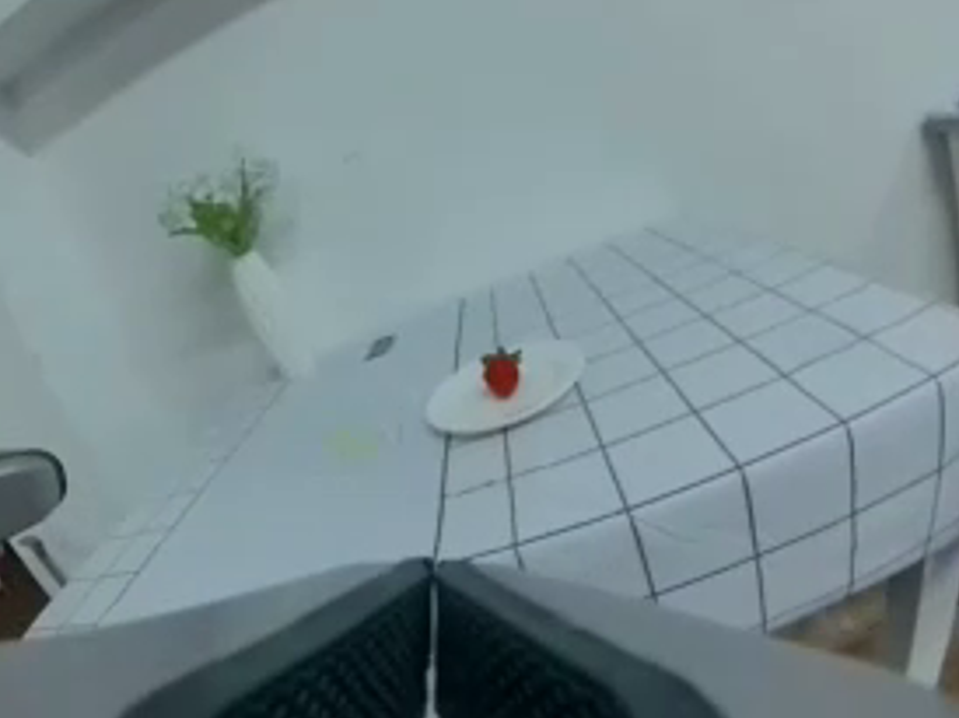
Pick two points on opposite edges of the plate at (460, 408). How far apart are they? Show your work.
True size: about 14.7 cm
Edges: (429, 413), (582, 362)
Size in the image = sqrt((582 - 429)^2 + (413 - 362)^2) = 161 px
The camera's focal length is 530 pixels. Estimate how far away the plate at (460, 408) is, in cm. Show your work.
Distance = focal length * true size / size in the image = 530 * 14.7 / 161 = 48.4 cm
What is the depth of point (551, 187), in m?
0.802
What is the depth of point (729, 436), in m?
0.288
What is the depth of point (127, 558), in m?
0.440
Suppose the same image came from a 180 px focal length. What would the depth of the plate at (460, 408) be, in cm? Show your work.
Distance = focal length * true size / size in the image = 180 * 14.7 / 161 = 16.4 cm
